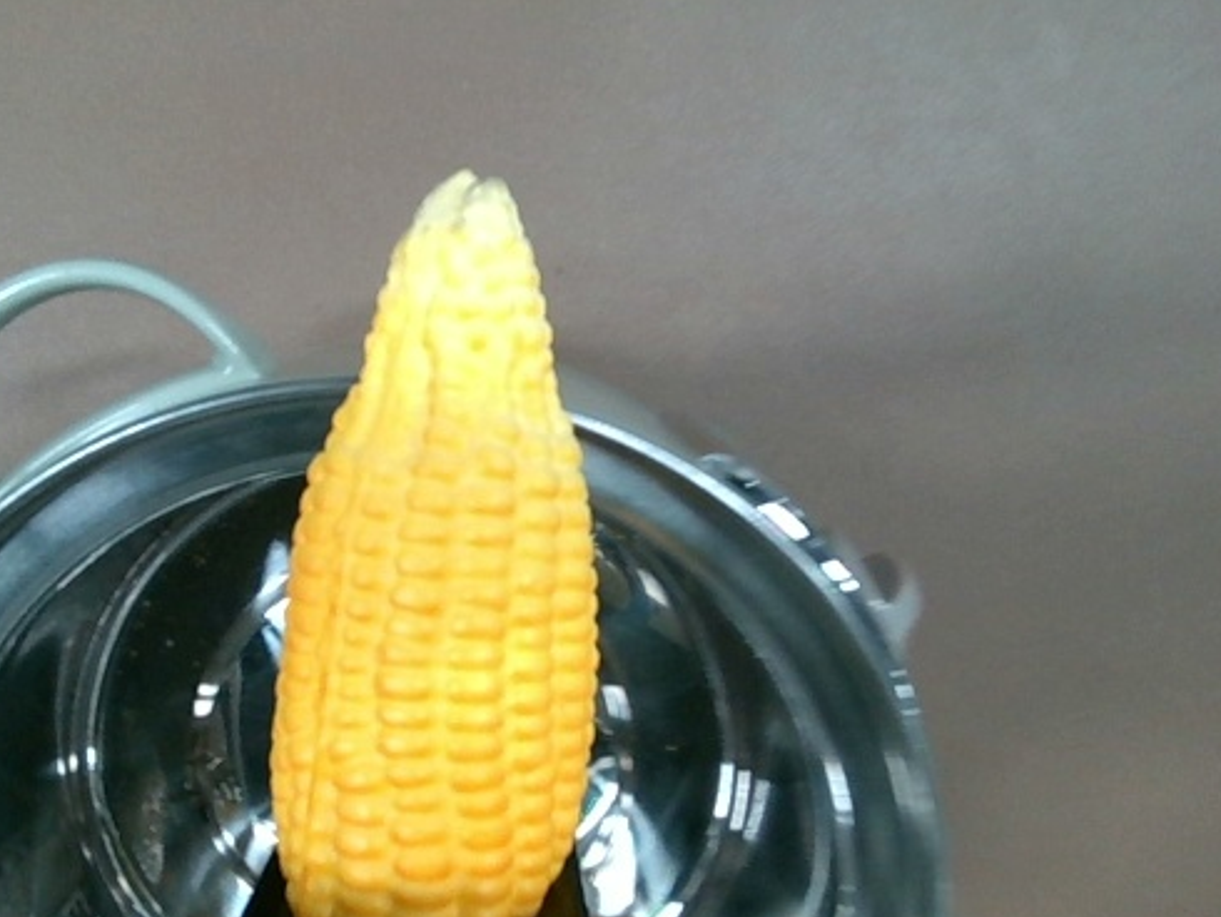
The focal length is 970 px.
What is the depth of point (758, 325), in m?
0.30
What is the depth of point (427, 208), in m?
0.12
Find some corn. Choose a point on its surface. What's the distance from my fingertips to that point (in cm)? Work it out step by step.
Where the fingertips would meet: at (428, 868), depth ≈ 16.4 cm
Corn: at (439, 661), depth ≈ 11.7 cm
Ahead = object depth - fingertip depth = 11.7 - 16.4 = -4.7 cm
Right of the fingertips ≈ 0.4 cm
Down from the fingertips ≈ -4.2 cm
Distance = √(ahead² + right² + down²) = √((-4.7)² + 0.4² + (-4.2)²) = 6.3 cm
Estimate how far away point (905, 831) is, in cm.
19.4
